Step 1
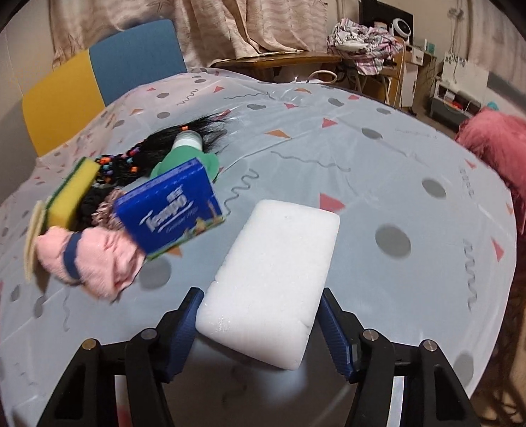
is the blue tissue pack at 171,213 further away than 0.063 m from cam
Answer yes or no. yes
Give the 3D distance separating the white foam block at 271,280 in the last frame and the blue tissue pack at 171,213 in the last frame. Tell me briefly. Around 0.088 m, point to point.
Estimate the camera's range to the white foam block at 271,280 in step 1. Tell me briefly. Maybe 0.105 m.
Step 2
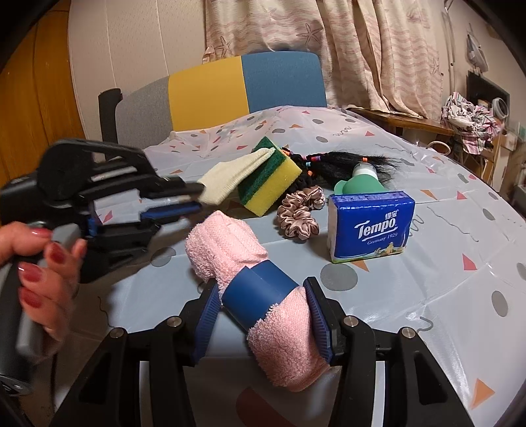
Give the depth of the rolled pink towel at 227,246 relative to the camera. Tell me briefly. About 0.120 m from the camera.
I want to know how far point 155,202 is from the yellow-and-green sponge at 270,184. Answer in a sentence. I get 0.197 m.
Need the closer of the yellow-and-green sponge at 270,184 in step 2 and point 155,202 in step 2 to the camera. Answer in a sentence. It's the yellow-and-green sponge at 270,184 in step 2.
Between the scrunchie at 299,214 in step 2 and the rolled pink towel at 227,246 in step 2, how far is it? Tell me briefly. About 0.100 m, straight-line.
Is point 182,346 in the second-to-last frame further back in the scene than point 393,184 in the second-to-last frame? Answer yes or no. no
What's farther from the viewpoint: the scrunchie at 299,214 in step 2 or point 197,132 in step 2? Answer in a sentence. It's point 197,132 in step 2.
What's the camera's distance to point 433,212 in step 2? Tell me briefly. Roughly 0.190 m from the viewpoint.
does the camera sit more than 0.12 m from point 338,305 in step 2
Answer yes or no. no
